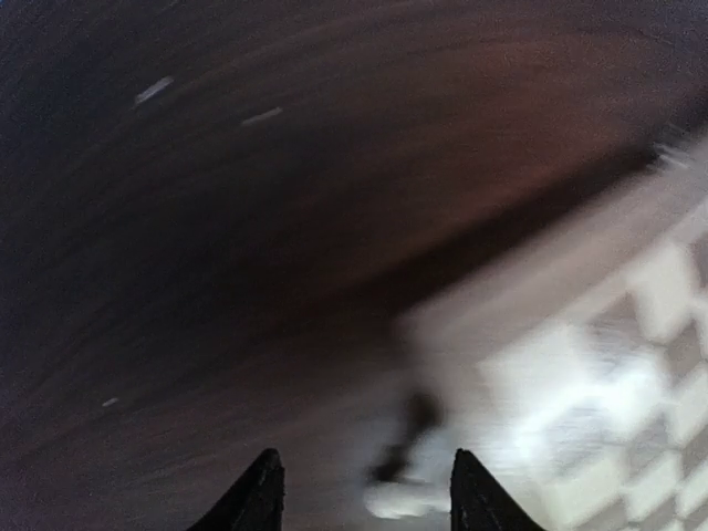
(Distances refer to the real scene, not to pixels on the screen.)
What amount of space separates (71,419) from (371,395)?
0.15 m

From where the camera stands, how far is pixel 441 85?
127 mm

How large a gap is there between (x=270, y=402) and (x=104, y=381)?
8.0 centimetres

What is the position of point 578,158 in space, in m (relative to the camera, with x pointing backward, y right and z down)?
(-0.129, 0.086, -0.047)

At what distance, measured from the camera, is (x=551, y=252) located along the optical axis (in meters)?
0.13

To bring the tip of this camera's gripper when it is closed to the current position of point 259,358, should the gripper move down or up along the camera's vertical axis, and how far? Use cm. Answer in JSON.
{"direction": "up", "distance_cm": 2.2}

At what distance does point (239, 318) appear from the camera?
133mm

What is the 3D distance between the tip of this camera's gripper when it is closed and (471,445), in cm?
5.9

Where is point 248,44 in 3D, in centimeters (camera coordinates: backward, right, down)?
(-12.5, -4.7, -9.3)

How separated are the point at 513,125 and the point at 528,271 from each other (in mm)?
56

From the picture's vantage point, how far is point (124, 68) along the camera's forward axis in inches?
4.90

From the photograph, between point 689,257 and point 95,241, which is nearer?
point 689,257

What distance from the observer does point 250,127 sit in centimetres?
12.8

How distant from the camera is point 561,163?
5.08 inches

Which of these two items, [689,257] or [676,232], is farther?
[676,232]

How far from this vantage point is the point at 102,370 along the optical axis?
0.13 m

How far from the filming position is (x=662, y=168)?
0.422 ft

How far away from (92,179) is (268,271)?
92 mm

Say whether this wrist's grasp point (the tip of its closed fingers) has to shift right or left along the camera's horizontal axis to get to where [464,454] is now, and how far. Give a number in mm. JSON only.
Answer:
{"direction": "right", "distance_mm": 25}

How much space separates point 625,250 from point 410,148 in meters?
0.10

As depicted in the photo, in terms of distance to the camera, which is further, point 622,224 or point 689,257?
point 622,224

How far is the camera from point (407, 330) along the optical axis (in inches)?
5.24

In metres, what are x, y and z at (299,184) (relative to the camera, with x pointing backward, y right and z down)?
(-0.129, -0.023, -0.033)

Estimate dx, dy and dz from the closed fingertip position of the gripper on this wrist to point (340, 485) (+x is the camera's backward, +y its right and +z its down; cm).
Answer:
(-4.5, -1.1, 3.3)

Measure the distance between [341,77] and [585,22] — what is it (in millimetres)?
119
